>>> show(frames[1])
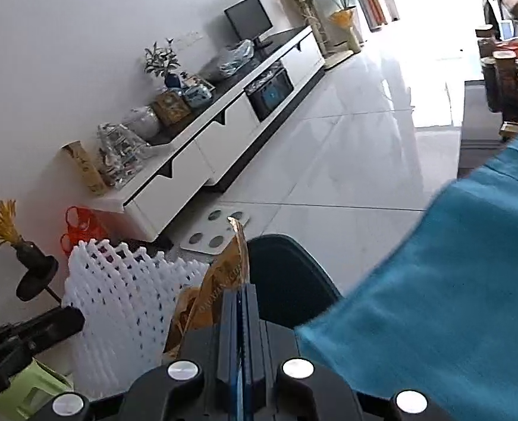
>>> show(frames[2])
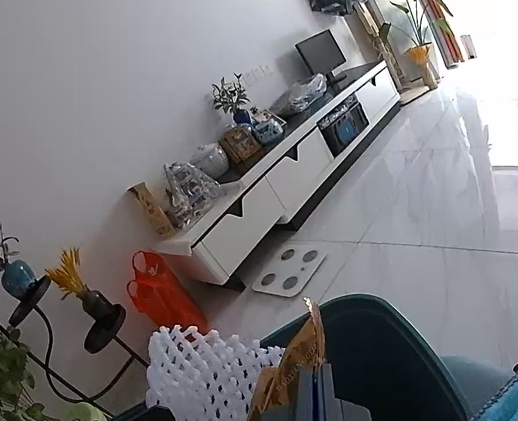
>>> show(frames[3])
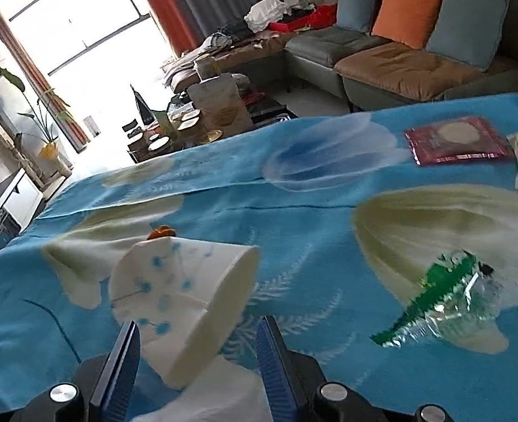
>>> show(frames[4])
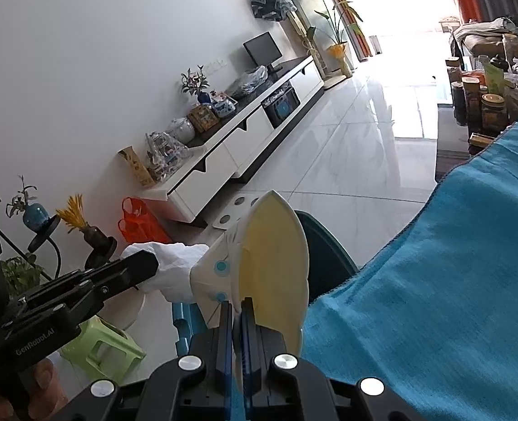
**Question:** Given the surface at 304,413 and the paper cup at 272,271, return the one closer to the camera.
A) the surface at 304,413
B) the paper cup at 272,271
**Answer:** A

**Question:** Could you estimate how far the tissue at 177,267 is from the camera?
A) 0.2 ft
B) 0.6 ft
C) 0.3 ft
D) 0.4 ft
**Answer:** B

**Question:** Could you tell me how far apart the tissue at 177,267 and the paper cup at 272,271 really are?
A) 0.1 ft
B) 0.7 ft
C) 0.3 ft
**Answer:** C

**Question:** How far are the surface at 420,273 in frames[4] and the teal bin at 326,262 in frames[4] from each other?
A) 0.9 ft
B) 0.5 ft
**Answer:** B

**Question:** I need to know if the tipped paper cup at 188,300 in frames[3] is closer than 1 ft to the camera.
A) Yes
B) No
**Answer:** A

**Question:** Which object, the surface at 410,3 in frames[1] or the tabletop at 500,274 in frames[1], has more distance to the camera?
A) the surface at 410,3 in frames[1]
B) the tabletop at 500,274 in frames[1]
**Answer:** A

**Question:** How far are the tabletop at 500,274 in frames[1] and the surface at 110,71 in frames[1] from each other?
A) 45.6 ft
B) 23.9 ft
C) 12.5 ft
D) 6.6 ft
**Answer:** D

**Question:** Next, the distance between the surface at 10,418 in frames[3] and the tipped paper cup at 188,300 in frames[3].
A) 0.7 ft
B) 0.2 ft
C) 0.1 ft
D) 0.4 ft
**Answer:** D

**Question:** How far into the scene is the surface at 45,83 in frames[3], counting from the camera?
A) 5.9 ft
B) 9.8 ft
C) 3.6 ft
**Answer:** B

